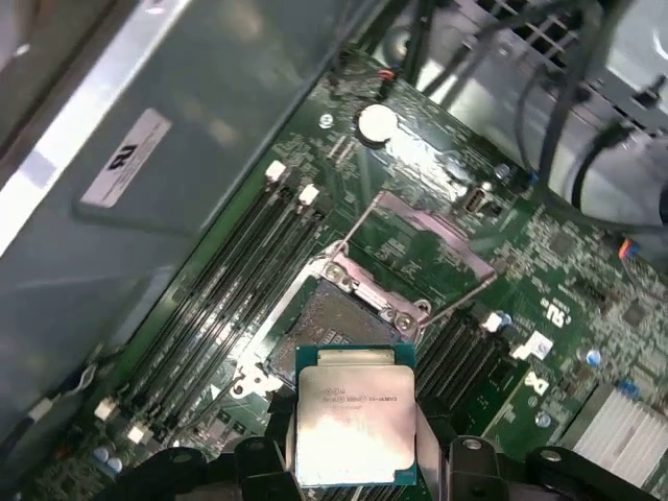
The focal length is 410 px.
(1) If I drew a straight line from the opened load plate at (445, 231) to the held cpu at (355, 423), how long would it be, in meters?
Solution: 0.124
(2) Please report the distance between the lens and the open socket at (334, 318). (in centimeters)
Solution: 22.3
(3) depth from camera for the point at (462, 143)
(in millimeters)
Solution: 229
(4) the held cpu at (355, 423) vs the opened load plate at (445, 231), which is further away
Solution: opened load plate
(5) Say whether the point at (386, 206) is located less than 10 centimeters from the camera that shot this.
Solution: No
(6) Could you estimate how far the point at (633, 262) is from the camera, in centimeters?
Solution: 23.3
